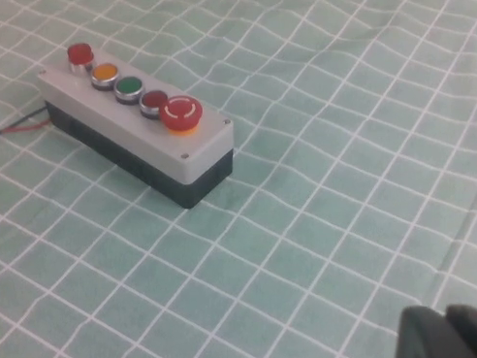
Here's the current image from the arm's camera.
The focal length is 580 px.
[request] Tell me how wide the box at pixel x=135, y=125 is.
[1] 9.4 cm
[2] 18.3 cm
[3] 35.8 cm
[reply] 1
[request] how long the box at pixel x=135, y=125 in real life
[1] 32.9 cm
[2] 50.8 cm
[3] 21.3 cm
[reply] 3
[request] At what distance from the camera does the box at pixel x=135, y=125 appear?
[1] 34.3 cm
[2] 53.9 cm
[3] 84.7 cm
[4] 21.9 cm
[reply] 2
